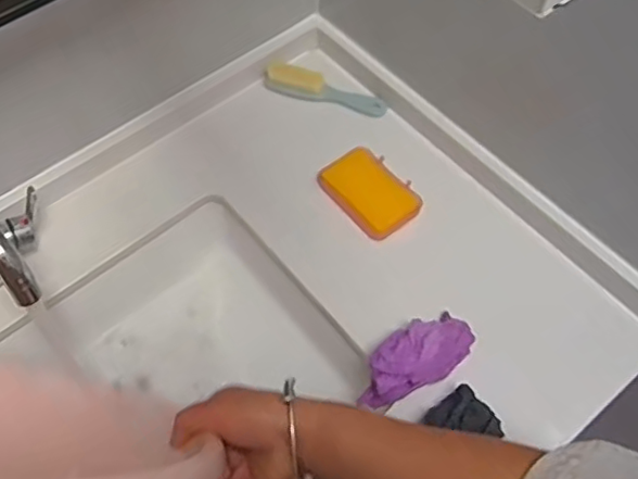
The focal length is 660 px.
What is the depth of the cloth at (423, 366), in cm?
66.7
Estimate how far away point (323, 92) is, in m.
0.870
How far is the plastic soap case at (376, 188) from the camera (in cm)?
78.7
